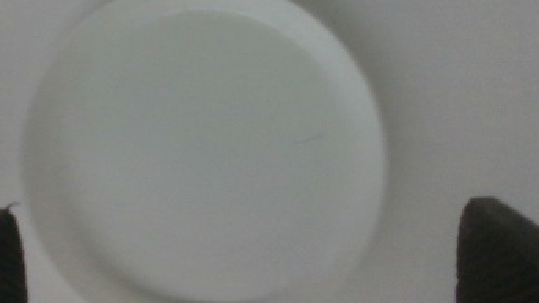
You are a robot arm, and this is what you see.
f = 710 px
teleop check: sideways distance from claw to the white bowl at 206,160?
Maybe 1.0 centimeters to the left.
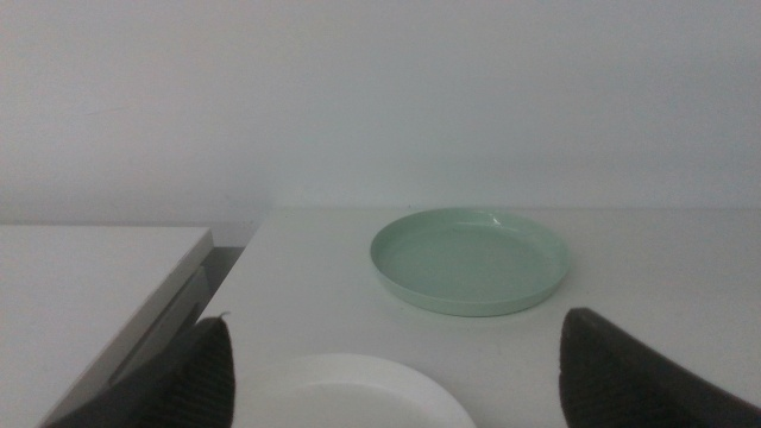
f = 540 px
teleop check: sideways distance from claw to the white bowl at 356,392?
Maybe 2.0 centimeters to the left.
